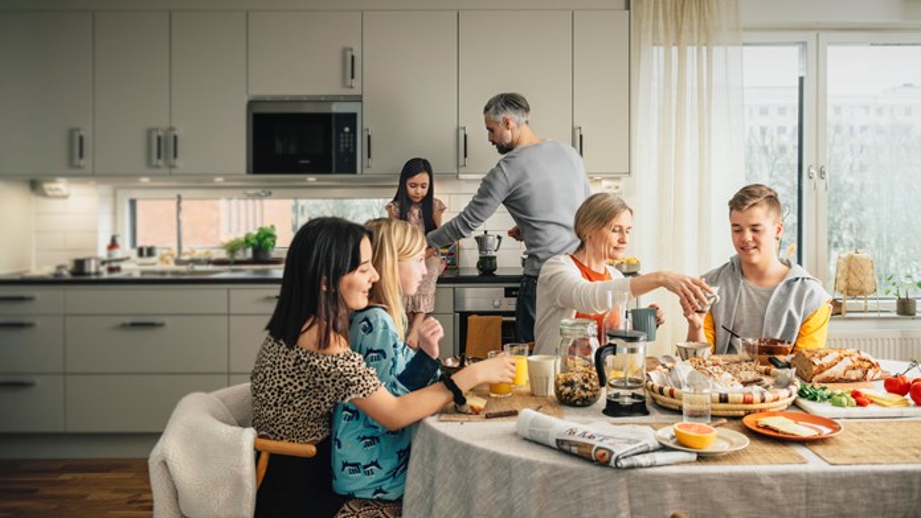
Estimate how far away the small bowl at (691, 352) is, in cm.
205.1
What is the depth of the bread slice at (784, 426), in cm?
154.3
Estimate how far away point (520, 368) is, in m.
1.971
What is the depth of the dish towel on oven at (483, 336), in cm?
375.0
